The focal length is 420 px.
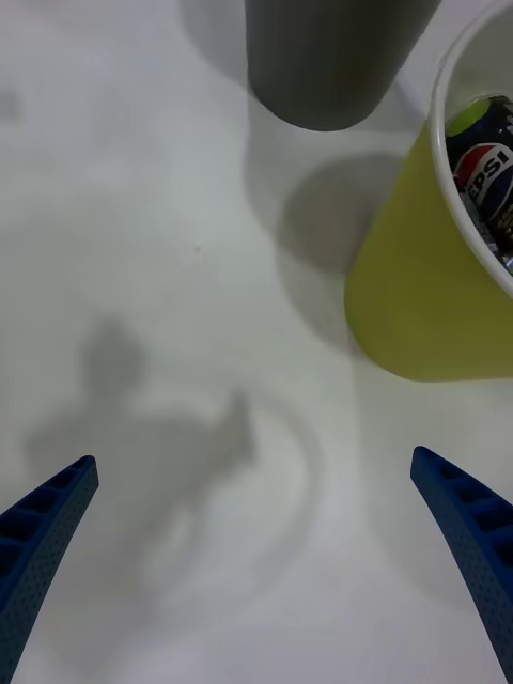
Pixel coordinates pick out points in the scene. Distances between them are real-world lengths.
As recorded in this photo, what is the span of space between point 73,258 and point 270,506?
11.23 inches

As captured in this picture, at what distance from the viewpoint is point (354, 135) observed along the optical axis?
44.6 cm

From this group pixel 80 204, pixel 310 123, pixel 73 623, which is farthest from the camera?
pixel 310 123

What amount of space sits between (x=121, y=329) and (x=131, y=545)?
182mm

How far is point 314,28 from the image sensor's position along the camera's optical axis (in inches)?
12.98

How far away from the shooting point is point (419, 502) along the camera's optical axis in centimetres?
37.4

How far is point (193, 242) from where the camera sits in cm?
40.4

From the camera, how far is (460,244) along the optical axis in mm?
187

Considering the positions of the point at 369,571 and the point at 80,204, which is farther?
the point at 80,204

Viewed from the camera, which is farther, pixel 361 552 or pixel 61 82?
pixel 61 82

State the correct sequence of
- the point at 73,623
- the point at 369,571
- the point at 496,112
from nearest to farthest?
the point at 496,112 < the point at 73,623 < the point at 369,571

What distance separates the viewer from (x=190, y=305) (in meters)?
0.390

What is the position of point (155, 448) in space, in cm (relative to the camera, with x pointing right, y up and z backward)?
(-8.2, -8.8, -35.7)

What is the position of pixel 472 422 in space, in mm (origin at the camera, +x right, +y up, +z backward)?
(209, -73, -394)

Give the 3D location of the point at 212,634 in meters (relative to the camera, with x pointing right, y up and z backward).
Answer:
(-0.032, -0.231, -0.331)

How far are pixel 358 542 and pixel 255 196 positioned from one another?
33.8cm

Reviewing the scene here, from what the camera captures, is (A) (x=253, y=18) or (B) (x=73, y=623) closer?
(B) (x=73, y=623)

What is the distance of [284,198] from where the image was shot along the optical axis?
42.4 centimetres

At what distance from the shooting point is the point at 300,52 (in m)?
0.357

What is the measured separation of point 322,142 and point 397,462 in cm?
33.1

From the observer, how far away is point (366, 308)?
0.344 metres

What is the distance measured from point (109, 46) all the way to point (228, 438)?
0.429 meters

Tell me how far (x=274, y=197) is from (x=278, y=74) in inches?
4.39
